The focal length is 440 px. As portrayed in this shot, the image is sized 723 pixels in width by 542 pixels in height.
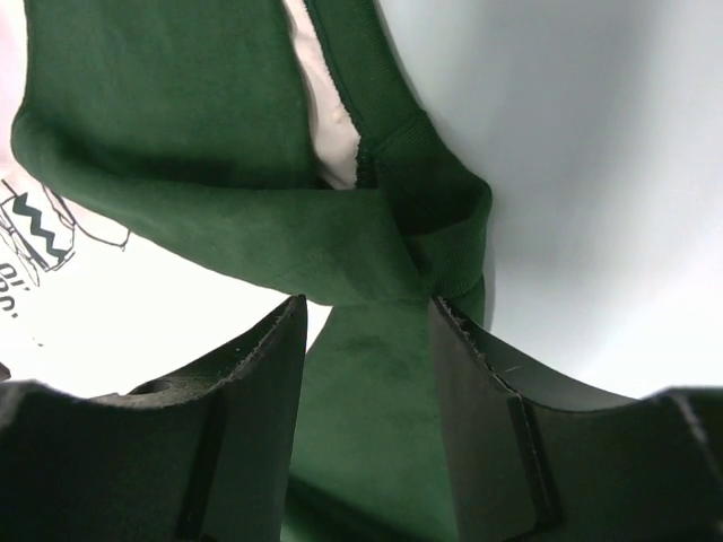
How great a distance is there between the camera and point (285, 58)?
16.2 cm

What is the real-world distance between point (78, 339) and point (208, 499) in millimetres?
369

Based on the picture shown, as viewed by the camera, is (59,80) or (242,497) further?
(59,80)

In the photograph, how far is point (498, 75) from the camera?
13.6 cm

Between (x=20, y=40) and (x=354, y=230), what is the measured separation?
226 millimetres

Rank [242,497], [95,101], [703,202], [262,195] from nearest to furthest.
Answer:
[242,497]
[703,202]
[262,195]
[95,101]

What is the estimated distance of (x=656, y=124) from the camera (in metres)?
0.12

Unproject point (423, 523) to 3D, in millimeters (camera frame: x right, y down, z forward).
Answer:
(31, 137, 242)

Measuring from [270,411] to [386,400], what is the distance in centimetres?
11.7

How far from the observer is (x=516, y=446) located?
2.52 inches

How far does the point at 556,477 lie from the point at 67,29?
0.865 feet

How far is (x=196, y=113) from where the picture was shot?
191 mm

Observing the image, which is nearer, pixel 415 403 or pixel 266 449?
pixel 266 449

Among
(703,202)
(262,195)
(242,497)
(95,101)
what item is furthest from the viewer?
(95,101)

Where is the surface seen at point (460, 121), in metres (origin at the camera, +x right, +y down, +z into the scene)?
(0.031, -0.051, 0.147)

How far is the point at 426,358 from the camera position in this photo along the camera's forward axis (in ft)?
0.60

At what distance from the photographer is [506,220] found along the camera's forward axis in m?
0.15

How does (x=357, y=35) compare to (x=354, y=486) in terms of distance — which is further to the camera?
(x=354, y=486)

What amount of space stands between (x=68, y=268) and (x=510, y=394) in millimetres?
352

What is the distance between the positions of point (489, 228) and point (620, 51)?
63 millimetres

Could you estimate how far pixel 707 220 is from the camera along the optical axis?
0.12 meters

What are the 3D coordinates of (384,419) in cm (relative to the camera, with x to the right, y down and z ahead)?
(0.9, 7.0, 21.4)

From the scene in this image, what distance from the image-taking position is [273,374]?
3.97 inches
